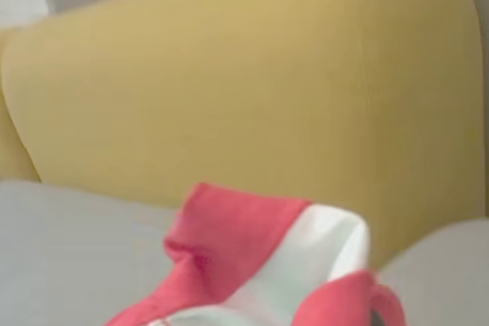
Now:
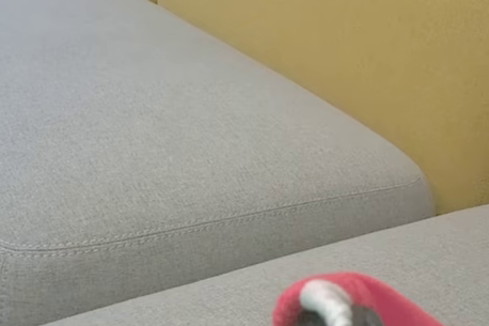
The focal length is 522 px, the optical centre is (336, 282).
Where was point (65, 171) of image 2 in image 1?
out of view
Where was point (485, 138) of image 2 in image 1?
[365, 196]
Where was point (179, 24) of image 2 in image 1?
[57, 197]
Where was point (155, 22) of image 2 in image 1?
[33, 209]
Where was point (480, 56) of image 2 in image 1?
[324, 126]
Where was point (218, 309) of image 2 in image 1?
out of view
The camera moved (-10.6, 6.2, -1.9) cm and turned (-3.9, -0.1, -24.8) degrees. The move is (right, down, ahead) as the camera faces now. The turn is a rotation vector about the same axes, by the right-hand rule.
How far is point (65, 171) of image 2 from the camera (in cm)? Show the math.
Same point in image 1: out of view, so can't triangulate
Depth by eye ≈ 47.7 cm
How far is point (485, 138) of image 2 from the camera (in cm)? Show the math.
Same point in image 1: (365, 196)
Lens distortion: small
Without the rotation = (365, 196) rotated by (3.9, 0.1, 24.8) degrees = (408, 181)
Disparity in x = 408 - 485 = -77 px
Pixels from centre = 408 - 336 = 72 px
Depth = (focal length · move right - pixels from centre · move ahead) / disparity = (522 · (-10.6) - 72 · (-1.9)) / (-77) = (-5533.2 - (-136.8)) / (-77) = -5396.4 / (-77) = 70.1 cm
